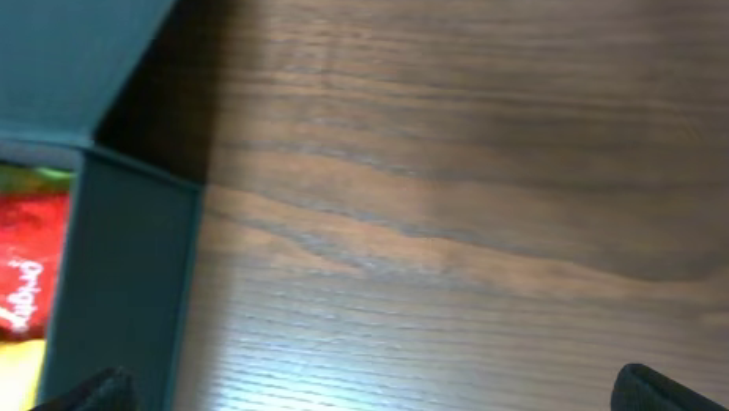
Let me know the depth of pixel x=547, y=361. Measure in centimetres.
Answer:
20.9 cm
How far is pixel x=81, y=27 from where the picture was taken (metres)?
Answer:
0.201 m
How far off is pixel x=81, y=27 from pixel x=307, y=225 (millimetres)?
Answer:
120 mm
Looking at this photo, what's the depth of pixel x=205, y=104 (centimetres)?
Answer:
24.6 cm
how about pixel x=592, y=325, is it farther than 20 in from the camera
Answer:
no
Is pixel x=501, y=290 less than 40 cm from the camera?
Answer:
yes
